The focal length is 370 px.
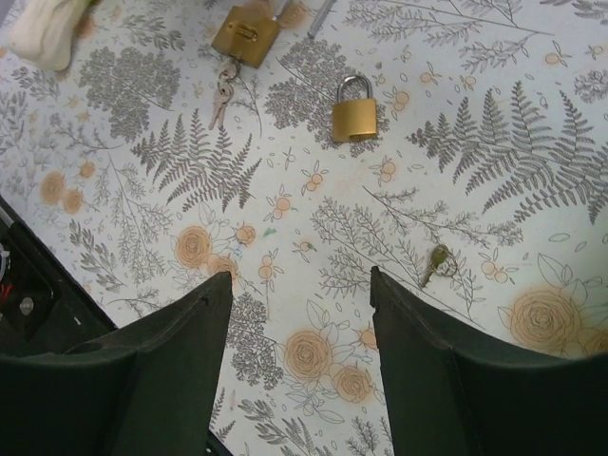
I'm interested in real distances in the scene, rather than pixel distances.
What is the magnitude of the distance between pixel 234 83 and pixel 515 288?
0.995ft

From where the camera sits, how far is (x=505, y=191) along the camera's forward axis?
10.55 inches

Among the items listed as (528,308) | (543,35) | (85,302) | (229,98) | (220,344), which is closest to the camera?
(220,344)

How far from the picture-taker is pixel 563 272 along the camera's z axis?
0.249 meters

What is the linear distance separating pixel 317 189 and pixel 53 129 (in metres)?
0.351

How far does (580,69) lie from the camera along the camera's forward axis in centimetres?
26.2

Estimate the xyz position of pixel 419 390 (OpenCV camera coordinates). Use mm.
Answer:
(27, 37, 86)

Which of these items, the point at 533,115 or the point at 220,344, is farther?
the point at 533,115

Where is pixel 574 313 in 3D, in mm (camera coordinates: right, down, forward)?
(178, 53, 244)

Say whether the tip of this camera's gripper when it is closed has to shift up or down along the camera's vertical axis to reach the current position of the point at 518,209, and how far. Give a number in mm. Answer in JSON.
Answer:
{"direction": "up", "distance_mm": 35}

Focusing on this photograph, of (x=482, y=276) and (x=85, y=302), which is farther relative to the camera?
(x=85, y=302)

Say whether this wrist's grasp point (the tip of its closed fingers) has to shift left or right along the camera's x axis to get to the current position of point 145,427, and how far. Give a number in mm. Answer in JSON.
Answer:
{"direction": "left", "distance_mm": 29}

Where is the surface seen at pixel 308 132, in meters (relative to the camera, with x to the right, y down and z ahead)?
(0.003, -0.088, 0.329)

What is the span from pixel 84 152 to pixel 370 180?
33.2cm

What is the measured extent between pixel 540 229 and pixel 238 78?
0.956ft

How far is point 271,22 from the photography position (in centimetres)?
34.5

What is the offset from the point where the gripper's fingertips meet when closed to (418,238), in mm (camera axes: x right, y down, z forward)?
(88, -14, 135)

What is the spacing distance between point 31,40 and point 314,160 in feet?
1.159

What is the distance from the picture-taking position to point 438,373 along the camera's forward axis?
2.92 inches

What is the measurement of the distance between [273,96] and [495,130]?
0.630 ft

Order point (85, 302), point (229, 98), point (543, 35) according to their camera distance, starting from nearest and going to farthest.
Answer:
point (543, 35), point (229, 98), point (85, 302)

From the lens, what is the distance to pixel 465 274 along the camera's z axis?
0.270 m

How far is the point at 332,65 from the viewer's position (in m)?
0.330

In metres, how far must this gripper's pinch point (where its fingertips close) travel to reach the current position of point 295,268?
0.166

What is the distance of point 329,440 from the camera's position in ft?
0.937

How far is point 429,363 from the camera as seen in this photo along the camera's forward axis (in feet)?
0.260
